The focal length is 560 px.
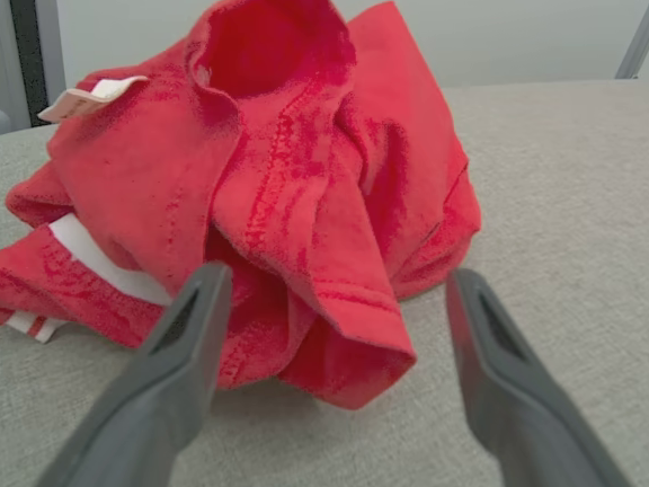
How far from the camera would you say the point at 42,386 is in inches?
7.27

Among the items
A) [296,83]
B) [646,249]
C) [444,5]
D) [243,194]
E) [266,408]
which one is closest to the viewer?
[243,194]

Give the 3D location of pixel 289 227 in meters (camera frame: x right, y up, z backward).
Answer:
(-0.008, 0.003, -0.122)

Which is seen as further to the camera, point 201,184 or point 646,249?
point 646,249

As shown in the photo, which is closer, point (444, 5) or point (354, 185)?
point (354, 185)

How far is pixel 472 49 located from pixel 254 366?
0.84 meters

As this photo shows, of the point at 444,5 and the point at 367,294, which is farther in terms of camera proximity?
the point at 444,5

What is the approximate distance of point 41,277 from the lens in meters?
0.18

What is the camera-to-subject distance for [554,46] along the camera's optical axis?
0.96 meters

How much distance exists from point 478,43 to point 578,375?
30.78 inches

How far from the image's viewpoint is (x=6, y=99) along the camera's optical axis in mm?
578

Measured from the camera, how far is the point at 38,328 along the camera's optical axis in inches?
7.73

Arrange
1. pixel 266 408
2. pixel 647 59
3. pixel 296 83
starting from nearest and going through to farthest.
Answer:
pixel 296 83 < pixel 266 408 < pixel 647 59

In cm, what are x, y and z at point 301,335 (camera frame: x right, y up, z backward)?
(-0.6, -2.3, -13.5)

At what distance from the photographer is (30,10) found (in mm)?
545

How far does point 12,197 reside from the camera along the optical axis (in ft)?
0.67

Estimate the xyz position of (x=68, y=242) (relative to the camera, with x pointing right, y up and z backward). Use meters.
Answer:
(-0.086, 0.000, -0.186)

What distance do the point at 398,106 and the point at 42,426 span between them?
14.7 centimetres

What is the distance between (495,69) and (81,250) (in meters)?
0.87

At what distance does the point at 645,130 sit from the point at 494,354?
0.39 metres

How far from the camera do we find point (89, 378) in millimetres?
186

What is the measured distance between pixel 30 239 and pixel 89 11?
0.47 metres

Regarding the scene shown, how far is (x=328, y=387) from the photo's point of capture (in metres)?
0.15
